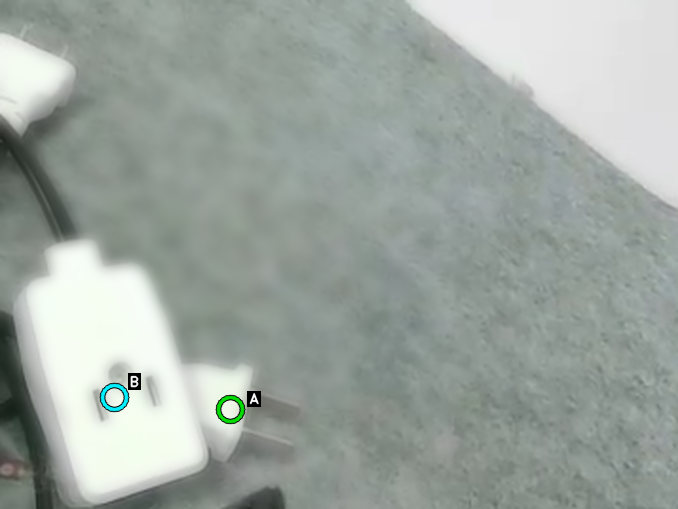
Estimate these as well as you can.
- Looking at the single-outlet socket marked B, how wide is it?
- Around 0.034 metres
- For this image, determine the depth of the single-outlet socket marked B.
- Around 0.199 metres
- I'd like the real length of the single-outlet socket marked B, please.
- Around 0.061 metres
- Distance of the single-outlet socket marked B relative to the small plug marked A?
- Around 0.032 metres
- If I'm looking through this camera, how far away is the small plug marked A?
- Around 0.220 metres
